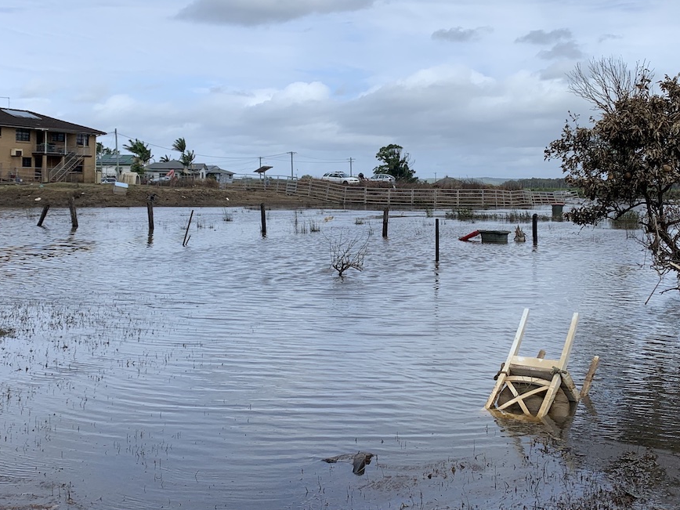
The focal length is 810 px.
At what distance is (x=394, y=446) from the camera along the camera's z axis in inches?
311

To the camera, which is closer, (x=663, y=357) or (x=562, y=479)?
(x=562, y=479)

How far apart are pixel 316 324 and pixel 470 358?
3837 mm

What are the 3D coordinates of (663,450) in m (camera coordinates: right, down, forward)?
(3.07, 1.84, 7.57)

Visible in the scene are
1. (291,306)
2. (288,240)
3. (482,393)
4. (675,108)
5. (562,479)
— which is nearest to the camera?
(562,479)

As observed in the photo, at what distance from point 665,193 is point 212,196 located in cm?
6620

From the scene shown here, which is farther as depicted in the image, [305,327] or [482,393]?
[305,327]

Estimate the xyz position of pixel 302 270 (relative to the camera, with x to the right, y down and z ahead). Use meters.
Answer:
(-1.12, 0.45, 24.31)

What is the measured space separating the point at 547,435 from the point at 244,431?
3.08 metres

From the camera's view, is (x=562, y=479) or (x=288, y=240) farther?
(x=288, y=240)

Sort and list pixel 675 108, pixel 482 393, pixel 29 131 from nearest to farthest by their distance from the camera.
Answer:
1. pixel 482 393
2. pixel 675 108
3. pixel 29 131

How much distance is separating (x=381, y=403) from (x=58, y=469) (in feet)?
12.1

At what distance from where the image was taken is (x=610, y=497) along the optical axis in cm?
629

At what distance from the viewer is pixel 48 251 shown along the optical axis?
2994 cm

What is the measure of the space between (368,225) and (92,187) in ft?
106

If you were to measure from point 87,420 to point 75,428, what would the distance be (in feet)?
1.05

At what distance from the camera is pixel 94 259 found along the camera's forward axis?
90.2 feet

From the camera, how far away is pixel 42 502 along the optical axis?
652 cm

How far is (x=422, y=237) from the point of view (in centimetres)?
3956

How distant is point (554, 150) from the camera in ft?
43.6

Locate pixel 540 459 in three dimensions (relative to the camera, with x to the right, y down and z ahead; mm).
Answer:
(1832, 1855, 7353)

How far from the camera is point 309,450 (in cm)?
783

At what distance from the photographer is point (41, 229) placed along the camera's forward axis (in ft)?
137
